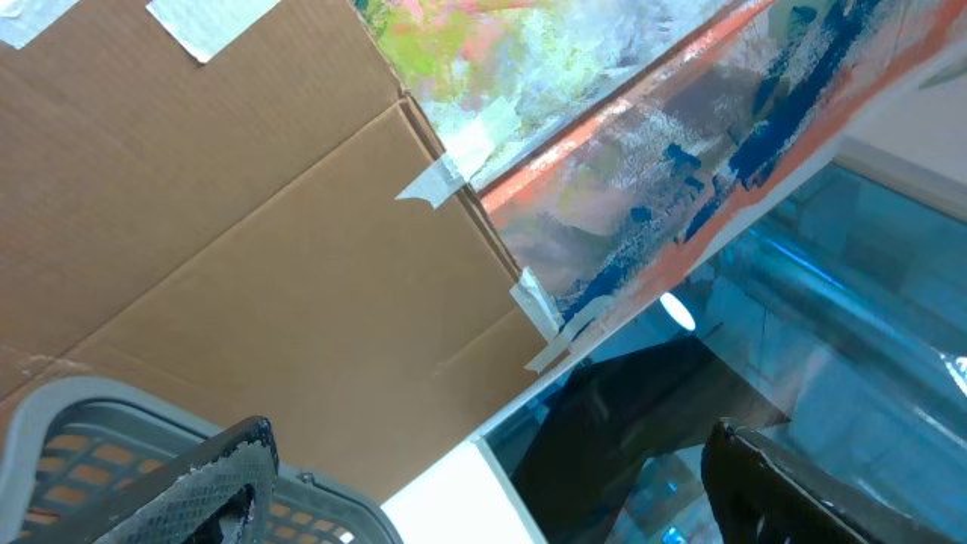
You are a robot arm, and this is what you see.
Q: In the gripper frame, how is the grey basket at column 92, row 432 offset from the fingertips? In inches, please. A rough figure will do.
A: 11 inches left, 8 inches down and 8 inches forward
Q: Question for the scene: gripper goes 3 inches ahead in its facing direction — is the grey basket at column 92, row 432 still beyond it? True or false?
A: true
